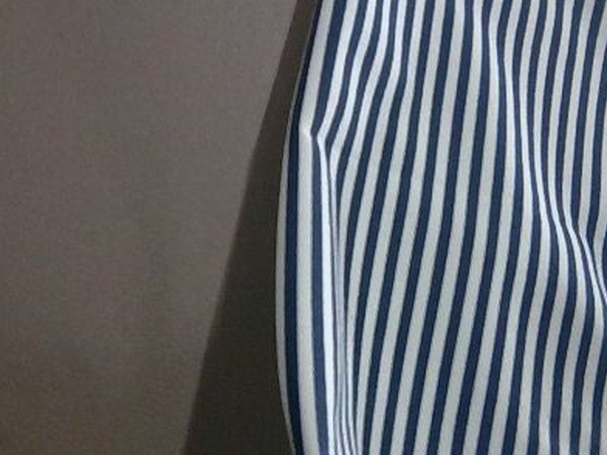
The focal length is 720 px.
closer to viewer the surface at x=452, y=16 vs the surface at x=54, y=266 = surface at x=54, y=266
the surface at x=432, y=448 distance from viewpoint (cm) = 19.3
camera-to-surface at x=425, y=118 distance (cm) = 20.3
